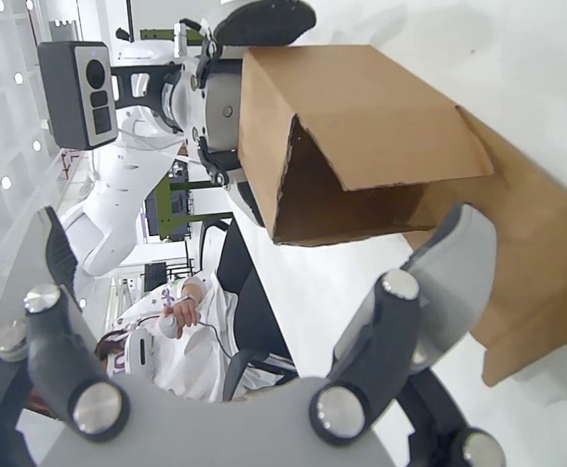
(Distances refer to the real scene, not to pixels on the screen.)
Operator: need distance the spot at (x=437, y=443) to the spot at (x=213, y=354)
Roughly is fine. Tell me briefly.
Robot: Around 36in.
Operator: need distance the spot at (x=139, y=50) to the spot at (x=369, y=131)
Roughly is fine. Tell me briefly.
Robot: Around 11in.
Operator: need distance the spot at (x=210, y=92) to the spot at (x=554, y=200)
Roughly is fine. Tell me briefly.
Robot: Around 7in.
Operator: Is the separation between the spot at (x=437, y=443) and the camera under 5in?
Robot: yes
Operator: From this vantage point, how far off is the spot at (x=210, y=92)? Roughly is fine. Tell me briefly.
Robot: It's roughly 8in from the lens.
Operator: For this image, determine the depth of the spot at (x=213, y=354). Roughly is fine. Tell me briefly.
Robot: About 37in from the camera.
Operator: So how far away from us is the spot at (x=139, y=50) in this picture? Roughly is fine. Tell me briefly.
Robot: Maybe 11in.
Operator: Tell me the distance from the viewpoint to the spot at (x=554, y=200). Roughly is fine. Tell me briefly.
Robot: About 5in from the camera.
